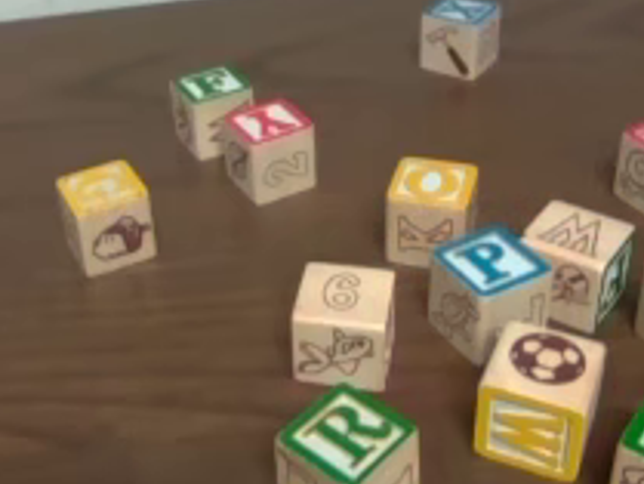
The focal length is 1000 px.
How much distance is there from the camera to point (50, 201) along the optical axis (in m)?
0.431

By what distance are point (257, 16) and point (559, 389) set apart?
34.5 cm

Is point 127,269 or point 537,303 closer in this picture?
point 537,303

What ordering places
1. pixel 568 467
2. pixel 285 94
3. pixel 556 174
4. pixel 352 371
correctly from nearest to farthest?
pixel 568 467
pixel 352 371
pixel 556 174
pixel 285 94

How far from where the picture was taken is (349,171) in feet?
1.459

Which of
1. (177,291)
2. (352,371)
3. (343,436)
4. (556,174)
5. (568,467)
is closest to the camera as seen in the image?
(343,436)

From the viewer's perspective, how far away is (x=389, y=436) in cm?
28.4

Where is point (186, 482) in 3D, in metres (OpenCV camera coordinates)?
(-0.042, 0.073, 0.309)

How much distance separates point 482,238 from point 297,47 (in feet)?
0.755

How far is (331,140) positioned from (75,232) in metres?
0.138

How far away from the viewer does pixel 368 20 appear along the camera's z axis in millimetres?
568

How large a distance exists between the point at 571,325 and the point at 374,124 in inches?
6.19

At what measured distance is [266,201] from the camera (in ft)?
1.397

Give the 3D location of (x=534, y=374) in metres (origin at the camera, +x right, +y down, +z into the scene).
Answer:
(0.059, 0.037, 0.301)

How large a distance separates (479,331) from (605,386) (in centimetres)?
4.3

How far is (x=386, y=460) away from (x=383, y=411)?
0.057ft

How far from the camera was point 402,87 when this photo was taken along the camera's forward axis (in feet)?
1.650

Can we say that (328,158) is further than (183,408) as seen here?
Yes

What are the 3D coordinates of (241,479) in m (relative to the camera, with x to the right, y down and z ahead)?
(-0.025, 0.071, 0.310)

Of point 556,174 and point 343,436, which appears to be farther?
point 556,174

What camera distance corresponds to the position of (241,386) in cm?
34.1

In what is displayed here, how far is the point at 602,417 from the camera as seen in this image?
32.9 cm

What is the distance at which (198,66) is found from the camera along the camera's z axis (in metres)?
0.529
